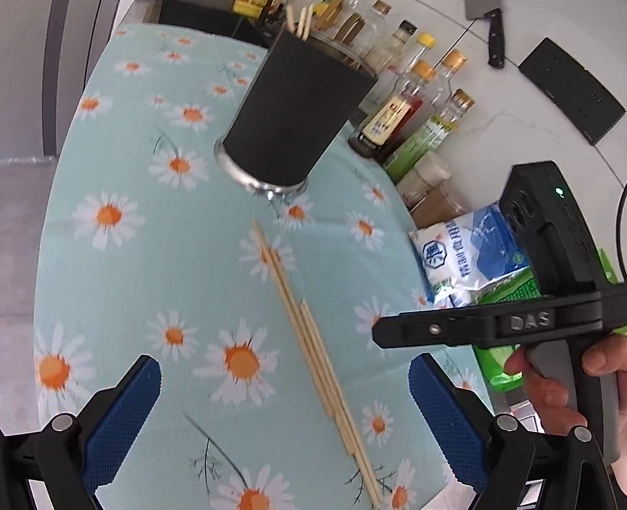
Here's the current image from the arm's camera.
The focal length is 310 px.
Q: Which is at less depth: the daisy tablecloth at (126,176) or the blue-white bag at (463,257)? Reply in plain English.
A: The daisy tablecloth is closest.
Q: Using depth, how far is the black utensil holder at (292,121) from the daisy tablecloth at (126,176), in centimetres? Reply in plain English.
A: It's about 16.3cm.
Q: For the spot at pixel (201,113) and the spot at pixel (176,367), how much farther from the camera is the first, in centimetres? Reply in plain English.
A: The spot at pixel (201,113) is farther by 17.3cm.
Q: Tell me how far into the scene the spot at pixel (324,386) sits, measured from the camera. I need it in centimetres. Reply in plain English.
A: 23.4cm from the camera.
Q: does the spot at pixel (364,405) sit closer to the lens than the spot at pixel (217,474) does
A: No
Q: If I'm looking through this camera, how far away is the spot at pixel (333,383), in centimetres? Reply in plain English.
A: 24.0cm.
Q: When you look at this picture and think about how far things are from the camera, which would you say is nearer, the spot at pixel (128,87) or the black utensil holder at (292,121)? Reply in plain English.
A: That's the black utensil holder at (292,121).
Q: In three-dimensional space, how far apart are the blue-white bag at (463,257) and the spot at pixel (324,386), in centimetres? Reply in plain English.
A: I get 27.4cm.
